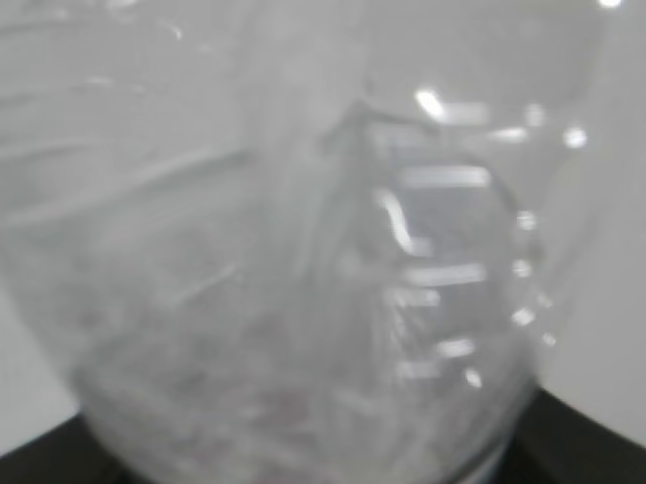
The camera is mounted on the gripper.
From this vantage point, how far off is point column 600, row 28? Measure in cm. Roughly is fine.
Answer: 39 centimetres
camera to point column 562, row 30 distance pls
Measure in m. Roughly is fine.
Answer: 0.40 metres
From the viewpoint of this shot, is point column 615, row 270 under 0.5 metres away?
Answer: yes
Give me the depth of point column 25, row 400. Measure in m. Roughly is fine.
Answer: 0.31 metres
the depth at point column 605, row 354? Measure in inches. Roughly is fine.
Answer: 13 inches
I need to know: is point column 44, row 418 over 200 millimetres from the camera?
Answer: yes
